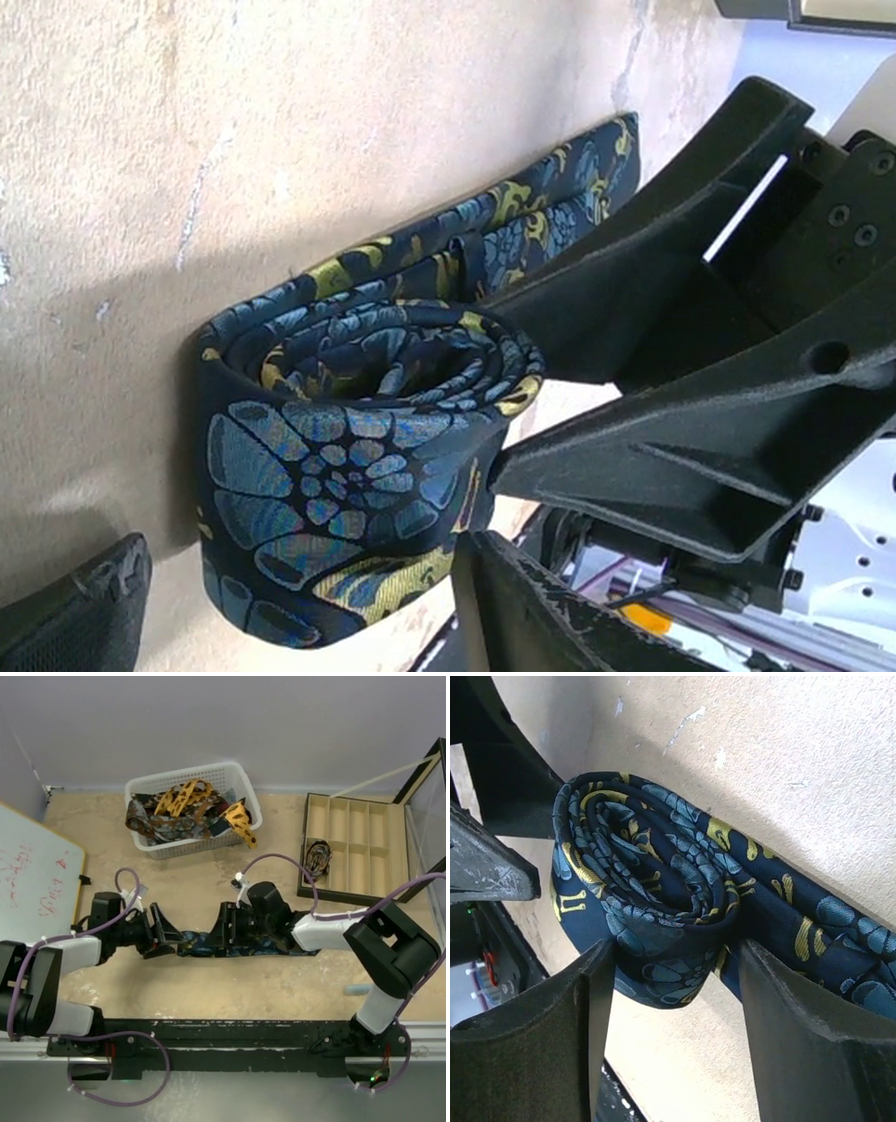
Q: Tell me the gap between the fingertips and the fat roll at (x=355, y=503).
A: 15 mm.
